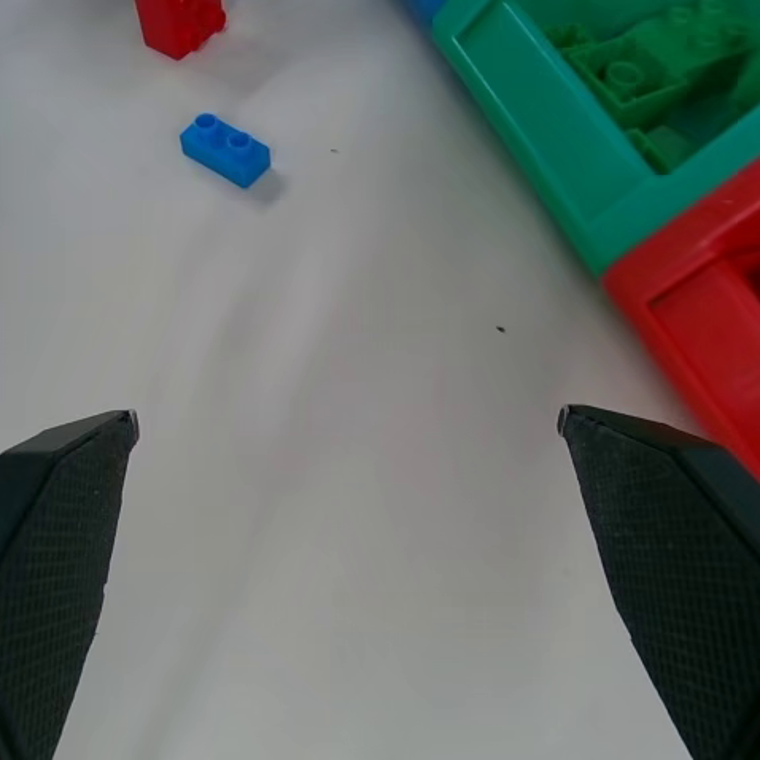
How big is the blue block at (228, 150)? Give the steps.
Actual size ≈ 3.3 cm
Opposite edges: (188, 127), (264, 172)
Size in the image = √((264 - 188)² + (172 - 127)²) = 88 px
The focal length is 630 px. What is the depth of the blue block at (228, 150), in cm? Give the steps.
Depth = focal length · actual size / size in the image = 630 · 3.3 / 88 = 23.6 cm
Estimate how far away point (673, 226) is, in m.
0.17
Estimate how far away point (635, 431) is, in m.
0.09
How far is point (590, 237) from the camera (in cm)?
18.9
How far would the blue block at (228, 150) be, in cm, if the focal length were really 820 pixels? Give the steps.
Depth = focal length · actual size / size in the image = 820 · 3.3 / 88 = 30.8 cm
